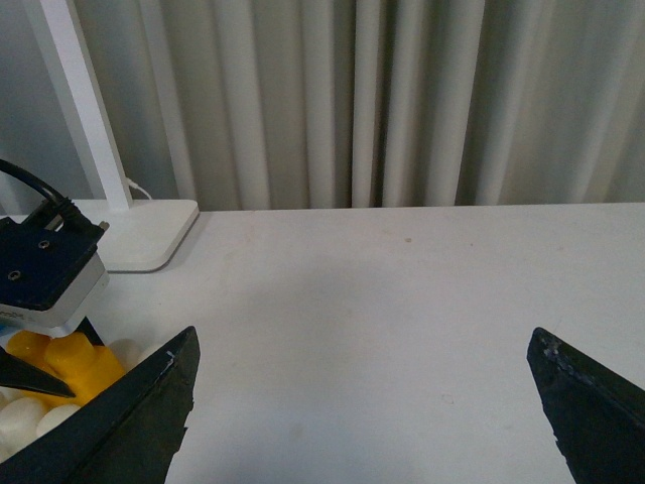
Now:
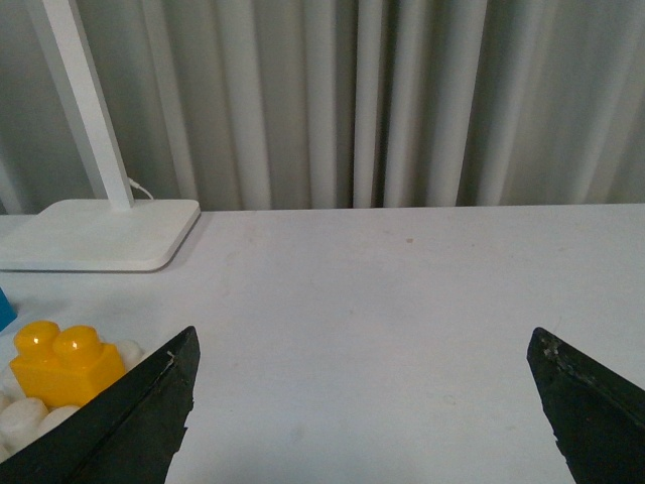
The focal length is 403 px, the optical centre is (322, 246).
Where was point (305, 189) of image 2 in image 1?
[304, 189]
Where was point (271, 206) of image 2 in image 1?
[270, 206]
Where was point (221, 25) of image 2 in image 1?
[219, 26]
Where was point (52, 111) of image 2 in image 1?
[51, 112]
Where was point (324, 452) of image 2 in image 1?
[322, 451]
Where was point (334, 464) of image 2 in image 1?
[332, 463]
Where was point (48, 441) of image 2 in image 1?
on the gripper
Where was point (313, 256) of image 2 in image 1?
[312, 256]
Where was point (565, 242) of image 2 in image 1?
[564, 241]
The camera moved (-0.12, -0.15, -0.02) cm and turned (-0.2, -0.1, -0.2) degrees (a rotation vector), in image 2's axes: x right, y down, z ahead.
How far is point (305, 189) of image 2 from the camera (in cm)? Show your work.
In image 1: (304, 189)
Lens distortion: small
Corrected for the turn = (304, 189) rotated by (0.2, 0.1, 0.2) degrees = (305, 188)
Shift in y = 188 - 189 = -1 px, too small to triangulate
Depth ~ 62.5 cm
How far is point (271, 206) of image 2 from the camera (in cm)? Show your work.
In image 1: (270, 206)
Lens distortion: small
Corrected for the turn = (270, 206) rotated by (0.2, 0.1, 0.2) degrees = (271, 204)
Shift in y = 204 - 206 = -2 px, too small to triangulate
Depth ~ 59.8 cm
